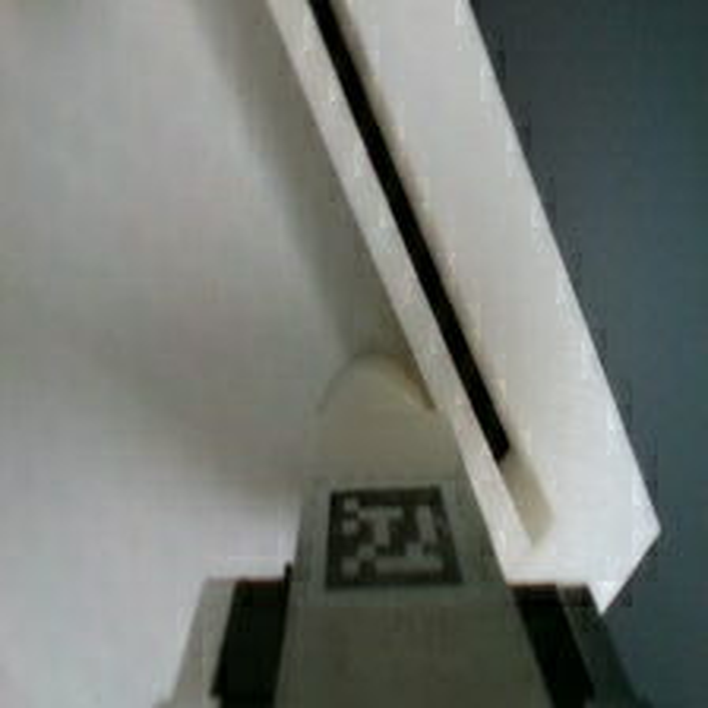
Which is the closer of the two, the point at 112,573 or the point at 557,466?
the point at 557,466

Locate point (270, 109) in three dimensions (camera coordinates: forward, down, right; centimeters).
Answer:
(12.4, -3.3, -2.2)

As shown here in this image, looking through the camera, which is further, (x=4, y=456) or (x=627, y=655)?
(x=627, y=655)

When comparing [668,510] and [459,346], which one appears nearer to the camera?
[459,346]

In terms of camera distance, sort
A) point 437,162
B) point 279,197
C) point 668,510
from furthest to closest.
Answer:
1. point 668,510
2. point 279,197
3. point 437,162

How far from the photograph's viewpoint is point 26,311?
0.414 ft

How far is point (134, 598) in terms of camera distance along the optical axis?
0.449 feet

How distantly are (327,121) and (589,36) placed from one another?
7.5cm

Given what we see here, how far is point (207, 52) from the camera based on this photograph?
0.398 ft

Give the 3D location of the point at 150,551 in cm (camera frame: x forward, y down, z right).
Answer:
(13.5, 3.1, -5.6)

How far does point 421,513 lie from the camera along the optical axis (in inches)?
3.00

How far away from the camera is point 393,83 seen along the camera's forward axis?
0.102 meters

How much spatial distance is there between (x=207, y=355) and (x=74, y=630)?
58 mm

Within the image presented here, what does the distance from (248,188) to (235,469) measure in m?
0.042

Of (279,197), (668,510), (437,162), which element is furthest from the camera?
(668,510)

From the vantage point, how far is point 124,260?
0.413ft

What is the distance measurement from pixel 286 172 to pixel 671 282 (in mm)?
108

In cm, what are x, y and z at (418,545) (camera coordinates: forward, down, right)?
(7.1, 1.6, 0.9)

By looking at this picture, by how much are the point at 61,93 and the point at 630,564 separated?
0.150 metres

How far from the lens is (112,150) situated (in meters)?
0.123

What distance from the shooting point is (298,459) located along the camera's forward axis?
13.5cm

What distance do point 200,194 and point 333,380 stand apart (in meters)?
0.043

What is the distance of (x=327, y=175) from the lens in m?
0.126
